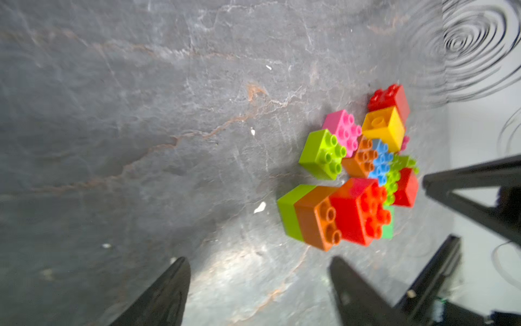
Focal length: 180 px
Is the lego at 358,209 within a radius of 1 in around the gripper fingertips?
no
